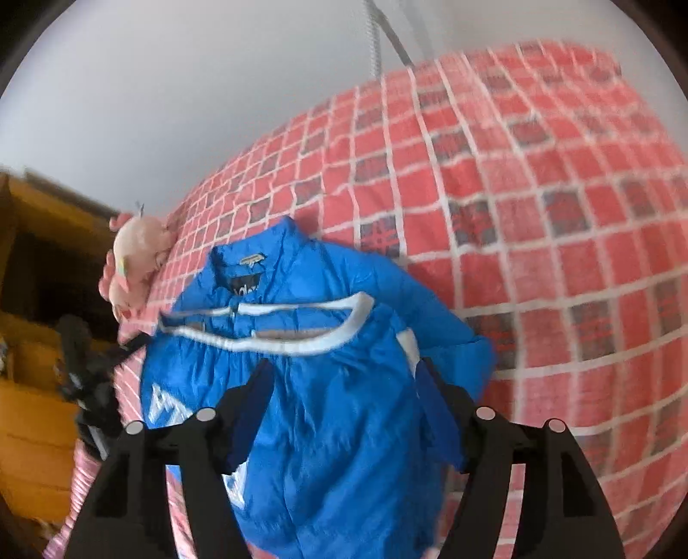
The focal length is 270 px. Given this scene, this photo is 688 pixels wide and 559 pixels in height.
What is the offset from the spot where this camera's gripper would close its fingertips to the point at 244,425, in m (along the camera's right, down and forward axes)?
(-0.036, 0.010, -0.051)

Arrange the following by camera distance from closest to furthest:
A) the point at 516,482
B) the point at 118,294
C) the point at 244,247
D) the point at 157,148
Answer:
the point at 516,482, the point at 244,247, the point at 118,294, the point at 157,148

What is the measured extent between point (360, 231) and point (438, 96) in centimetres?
21.6

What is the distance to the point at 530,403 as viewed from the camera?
0.143 meters

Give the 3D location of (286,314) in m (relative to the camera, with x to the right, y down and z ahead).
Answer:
(-0.055, 0.021, 0.247)

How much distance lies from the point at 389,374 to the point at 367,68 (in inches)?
31.73

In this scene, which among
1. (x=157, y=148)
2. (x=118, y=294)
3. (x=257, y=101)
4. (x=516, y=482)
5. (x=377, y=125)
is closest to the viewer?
(x=516, y=482)

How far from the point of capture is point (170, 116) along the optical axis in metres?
0.660

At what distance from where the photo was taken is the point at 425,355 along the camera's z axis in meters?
0.163

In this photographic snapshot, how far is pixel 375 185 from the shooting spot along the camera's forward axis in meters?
0.266

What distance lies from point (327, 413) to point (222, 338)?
0.543 feet

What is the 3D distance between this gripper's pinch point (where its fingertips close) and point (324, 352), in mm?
68

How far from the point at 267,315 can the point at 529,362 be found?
0.237 metres

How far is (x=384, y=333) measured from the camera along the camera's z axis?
0.585 feet

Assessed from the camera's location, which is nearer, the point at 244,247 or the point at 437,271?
the point at 437,271

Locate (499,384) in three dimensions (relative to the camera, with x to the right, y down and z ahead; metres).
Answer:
(0.113, 0.067, 0.160)

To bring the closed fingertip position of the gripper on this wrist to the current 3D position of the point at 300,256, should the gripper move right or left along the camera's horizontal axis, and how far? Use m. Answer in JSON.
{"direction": "left", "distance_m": 0.045}

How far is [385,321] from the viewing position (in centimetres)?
18.1

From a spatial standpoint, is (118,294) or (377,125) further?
(118,294)

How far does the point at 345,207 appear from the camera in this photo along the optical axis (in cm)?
27.8

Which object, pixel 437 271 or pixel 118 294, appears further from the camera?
pixel 118 294

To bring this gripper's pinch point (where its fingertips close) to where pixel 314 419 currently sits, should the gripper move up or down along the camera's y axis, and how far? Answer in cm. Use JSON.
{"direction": "down", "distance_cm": 5.5}

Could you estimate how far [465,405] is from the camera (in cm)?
7.9

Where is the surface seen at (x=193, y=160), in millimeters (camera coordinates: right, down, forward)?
(-650, -567, 908)

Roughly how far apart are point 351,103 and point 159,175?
1.136 meters

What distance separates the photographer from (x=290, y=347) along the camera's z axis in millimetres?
212

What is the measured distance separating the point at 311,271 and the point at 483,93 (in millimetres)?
300
